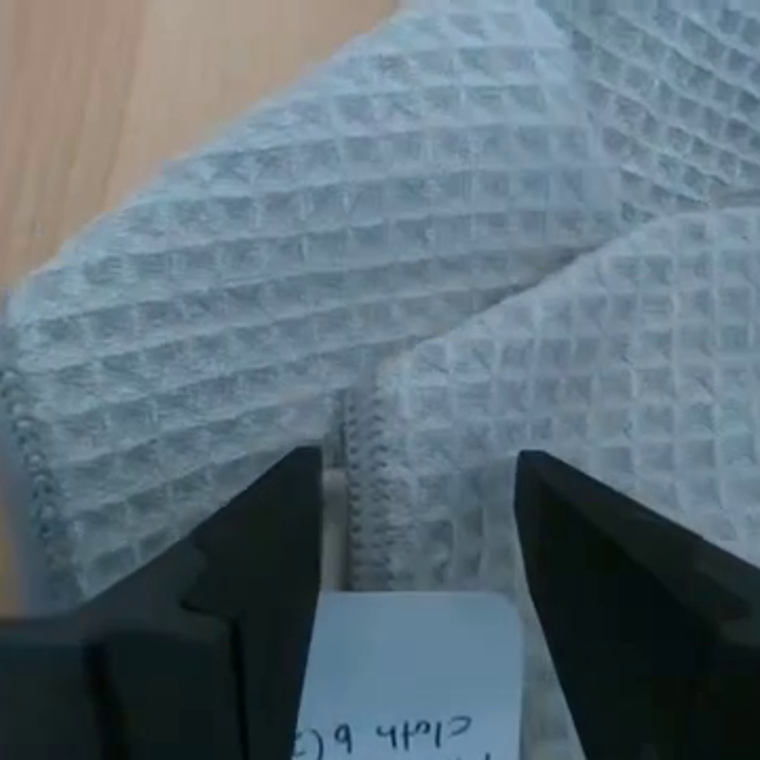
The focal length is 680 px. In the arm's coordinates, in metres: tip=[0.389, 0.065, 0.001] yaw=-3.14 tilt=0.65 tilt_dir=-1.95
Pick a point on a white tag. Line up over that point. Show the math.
White tag: pixel (412, 693)
Spot straight below the gripper: (402, 495)
Gap right in the picture ≈ 0.002 m
Gap up in the picture ≈ -0.031 m
Picture right, in the arm's axes = (cos(yaw), sin(yaw)) = (cos(-3.14), sin(-3.14)) = (-1.000, -0.002)
Picture up, in the arm's axes = (-sin(yaw), cos(yaw)) = (0.002, -1.000)
Move = gap right · picture right + gap up · picture up = 0.002 · (-1.000, -0.002) + (-0.031) · (0.002, -1.000) = (-0.002, 0.031) m
New position = tip + move = (0.389, 0.065) + (-0.002, 0.031) = (0.387, 0.096) m
Distance to move = √((-0.002)² + 0.031²) = 0.031 m
Lined up to begin with (within 0.02 m)? 0.031 ≥ 0.02, so no
